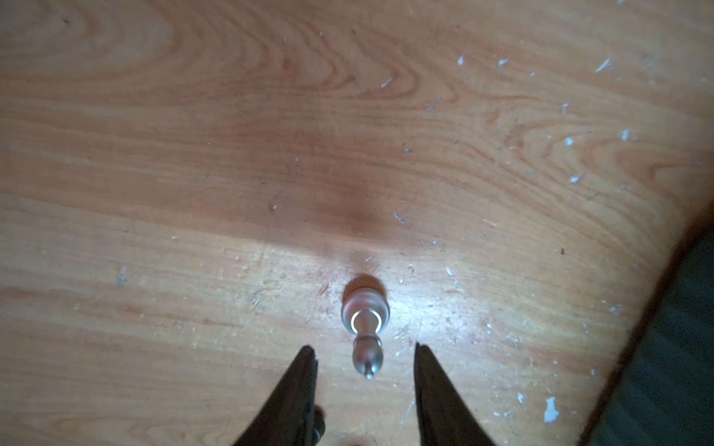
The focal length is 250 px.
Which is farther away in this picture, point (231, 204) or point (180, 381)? point (180, 381)
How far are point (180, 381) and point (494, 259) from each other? about 188mm
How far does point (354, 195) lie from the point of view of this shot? about 121mm
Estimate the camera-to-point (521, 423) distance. about 163mm
